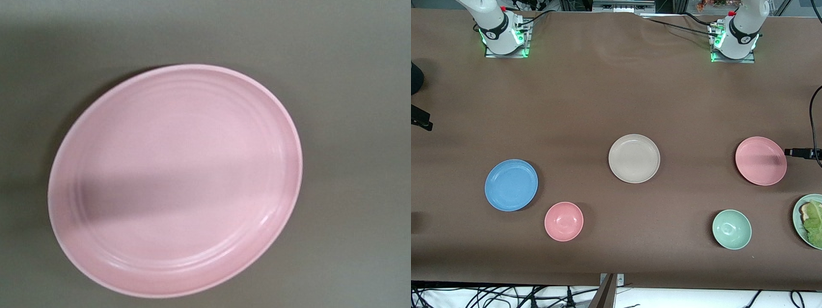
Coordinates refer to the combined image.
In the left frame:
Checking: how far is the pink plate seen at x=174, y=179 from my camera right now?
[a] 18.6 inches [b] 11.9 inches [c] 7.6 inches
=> [b]
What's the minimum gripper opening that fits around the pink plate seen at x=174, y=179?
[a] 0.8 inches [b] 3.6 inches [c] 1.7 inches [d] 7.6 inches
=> [d]
